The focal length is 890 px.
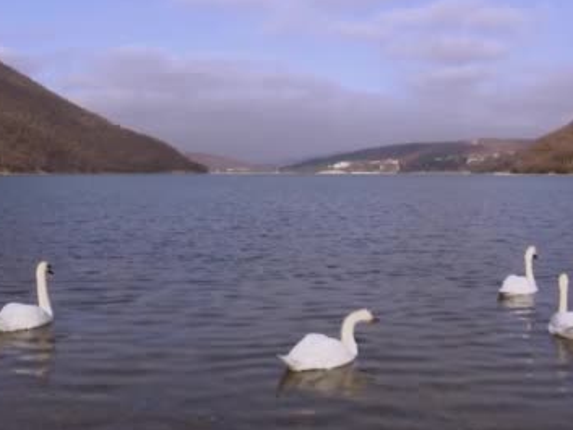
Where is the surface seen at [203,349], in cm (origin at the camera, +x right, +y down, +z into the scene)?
(-124, 203, 1329)

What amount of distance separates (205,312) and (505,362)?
19.6 ft

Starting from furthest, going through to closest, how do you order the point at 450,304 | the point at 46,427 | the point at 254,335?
the point at 450,304 → the point at 254,335 → the point at 46,427

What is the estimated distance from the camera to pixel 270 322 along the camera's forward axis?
51.3ft

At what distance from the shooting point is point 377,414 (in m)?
10.0

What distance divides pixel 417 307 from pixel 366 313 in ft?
15.8

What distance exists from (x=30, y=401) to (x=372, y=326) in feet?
21.9

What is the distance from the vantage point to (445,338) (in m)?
14.4

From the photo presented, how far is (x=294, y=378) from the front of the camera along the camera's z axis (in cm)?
1151

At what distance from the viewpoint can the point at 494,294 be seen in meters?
19.2

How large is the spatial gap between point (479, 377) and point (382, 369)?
4.17ft

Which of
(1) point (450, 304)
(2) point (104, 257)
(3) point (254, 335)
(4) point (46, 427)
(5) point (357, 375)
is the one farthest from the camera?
(2) point (104, 257)

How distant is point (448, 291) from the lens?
1966 centimetres

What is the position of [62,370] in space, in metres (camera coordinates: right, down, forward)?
(-3.05, 2.12, 11.88)

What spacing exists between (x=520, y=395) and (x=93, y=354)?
596cm

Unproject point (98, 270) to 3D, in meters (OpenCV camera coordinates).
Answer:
(-4.90, 1.44, 22.80)

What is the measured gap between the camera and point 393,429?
31.3 ft

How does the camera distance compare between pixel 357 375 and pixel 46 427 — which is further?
pixel 357 375

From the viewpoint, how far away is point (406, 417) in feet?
32.7

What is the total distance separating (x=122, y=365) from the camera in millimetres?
12174

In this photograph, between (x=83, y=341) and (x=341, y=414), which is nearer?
(x=341, y=414)

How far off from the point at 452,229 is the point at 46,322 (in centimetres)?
2550

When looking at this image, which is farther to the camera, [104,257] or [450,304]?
[104,257]
